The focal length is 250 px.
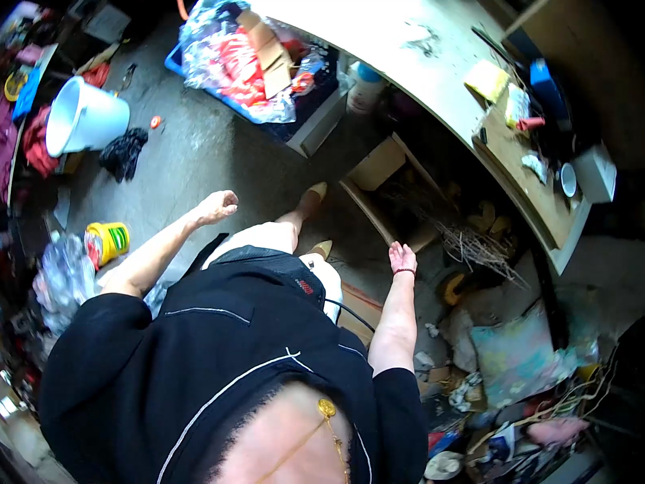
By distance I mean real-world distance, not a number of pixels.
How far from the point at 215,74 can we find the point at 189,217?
0.464 meters

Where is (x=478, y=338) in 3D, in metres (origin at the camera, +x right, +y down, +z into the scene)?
(0.845, 0.504, 1.065)

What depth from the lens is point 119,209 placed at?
1305 mm

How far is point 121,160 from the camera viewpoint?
118.5cm

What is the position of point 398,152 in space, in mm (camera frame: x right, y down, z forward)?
(289, -341, 875)

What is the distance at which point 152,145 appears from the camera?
121.7 cm

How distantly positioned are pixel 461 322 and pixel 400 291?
966 millimetres

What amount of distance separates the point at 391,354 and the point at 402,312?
0.417 feet

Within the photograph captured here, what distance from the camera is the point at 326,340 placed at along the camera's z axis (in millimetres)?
260

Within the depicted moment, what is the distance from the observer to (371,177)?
3.035ft

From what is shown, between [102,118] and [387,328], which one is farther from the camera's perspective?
[102,118]

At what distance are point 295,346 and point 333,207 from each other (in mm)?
1041

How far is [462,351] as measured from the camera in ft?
3.784

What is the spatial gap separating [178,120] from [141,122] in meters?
0.334

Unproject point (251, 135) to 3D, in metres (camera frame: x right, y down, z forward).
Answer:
(-0.362, -0.554, 1.165)

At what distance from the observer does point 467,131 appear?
47.9 centimetres

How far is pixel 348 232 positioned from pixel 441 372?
112.9 cm

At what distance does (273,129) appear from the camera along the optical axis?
117.3 cm

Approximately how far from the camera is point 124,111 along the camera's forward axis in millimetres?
1121
